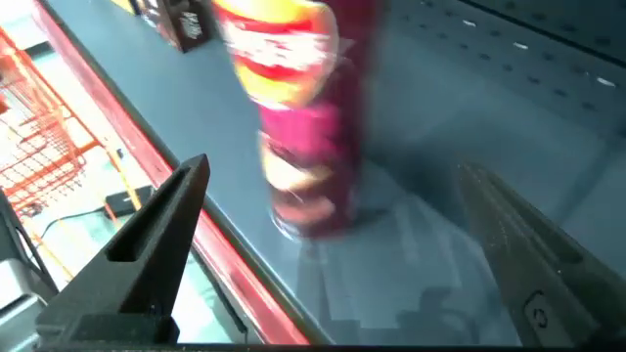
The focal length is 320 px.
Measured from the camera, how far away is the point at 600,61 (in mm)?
269

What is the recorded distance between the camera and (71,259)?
1.277 meters

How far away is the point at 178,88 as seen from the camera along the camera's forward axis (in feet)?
1.211

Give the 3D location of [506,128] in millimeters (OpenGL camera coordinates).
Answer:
(189, 44, -303)

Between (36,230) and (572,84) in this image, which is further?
(36,230)

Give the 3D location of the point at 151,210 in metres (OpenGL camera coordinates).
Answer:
(-0.044, -0.010, -0.087)

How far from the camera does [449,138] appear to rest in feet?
0.985

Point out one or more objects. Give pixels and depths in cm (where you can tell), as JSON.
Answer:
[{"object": "red shelf lip", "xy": [147, 147], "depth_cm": 33.0}, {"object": "orange wire cart", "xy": [40, 147]}]

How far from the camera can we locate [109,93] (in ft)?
1.240

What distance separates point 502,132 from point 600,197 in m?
0.091

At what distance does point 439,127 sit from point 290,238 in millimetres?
180

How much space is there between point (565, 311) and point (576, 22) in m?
0.308

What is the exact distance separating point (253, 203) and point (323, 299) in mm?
100

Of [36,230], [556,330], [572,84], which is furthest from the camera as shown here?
[36,230]

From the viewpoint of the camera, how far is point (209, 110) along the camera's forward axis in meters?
0.343

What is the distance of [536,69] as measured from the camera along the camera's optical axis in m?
0.306

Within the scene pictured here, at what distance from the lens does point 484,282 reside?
224 millimetres

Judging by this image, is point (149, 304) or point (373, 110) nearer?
point (149, 304)
